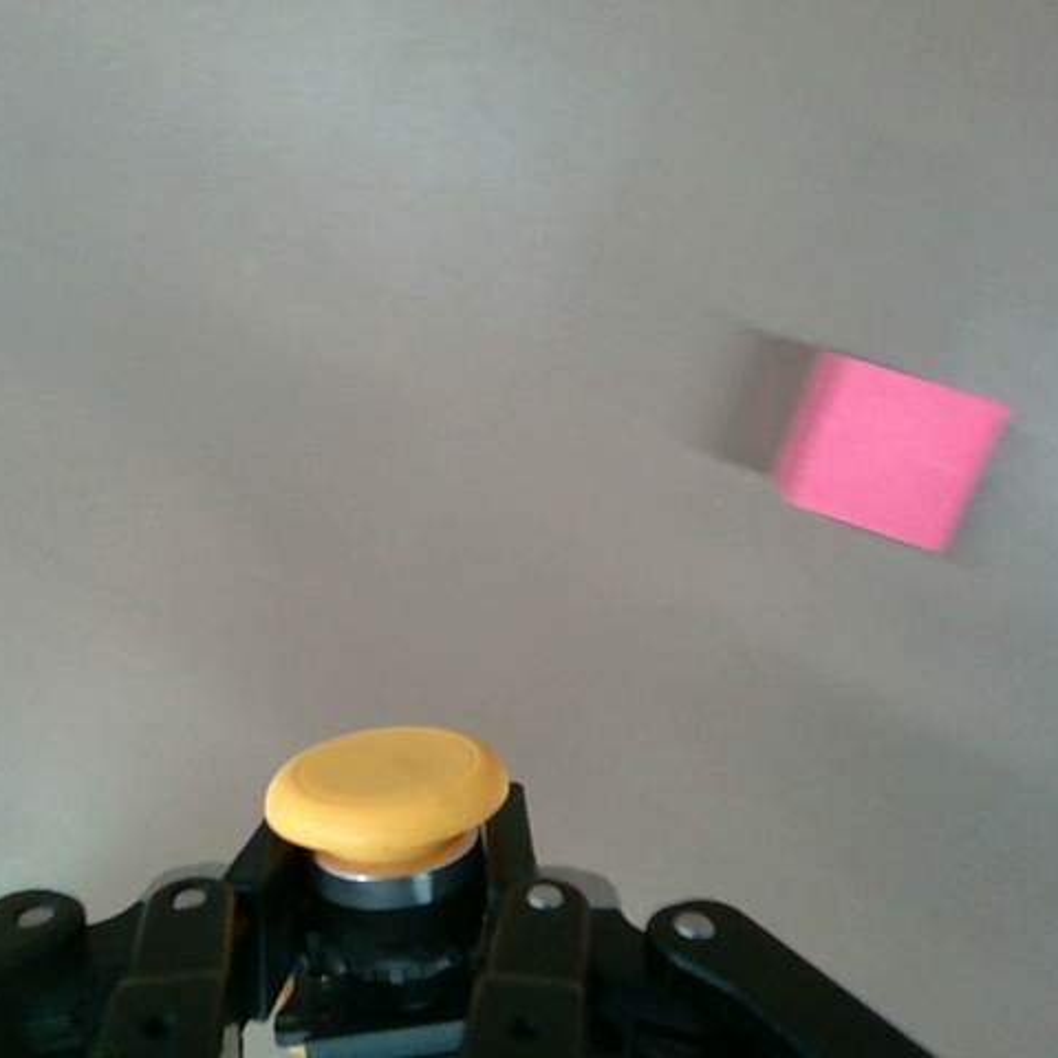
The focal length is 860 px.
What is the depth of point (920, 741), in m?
0.403
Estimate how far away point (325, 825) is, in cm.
12.2
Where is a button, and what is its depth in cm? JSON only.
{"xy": [386, 794], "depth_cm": 12.4}
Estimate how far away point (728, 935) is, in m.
0.107
